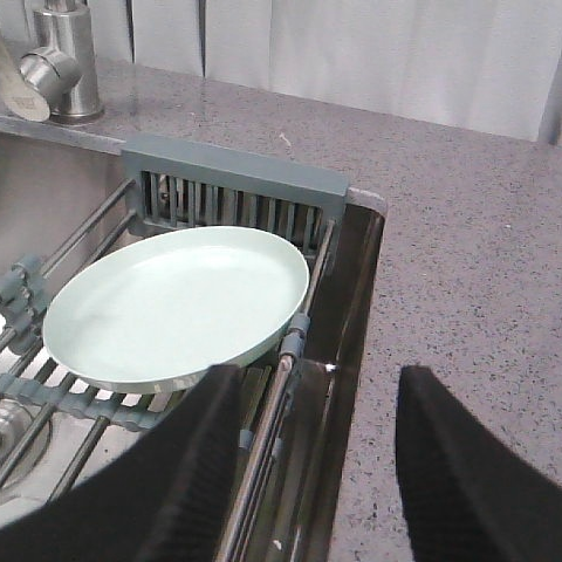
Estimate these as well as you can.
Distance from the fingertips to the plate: 33 cm.
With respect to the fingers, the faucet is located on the left.
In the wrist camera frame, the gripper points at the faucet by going up.
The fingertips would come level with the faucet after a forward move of 38 cm.
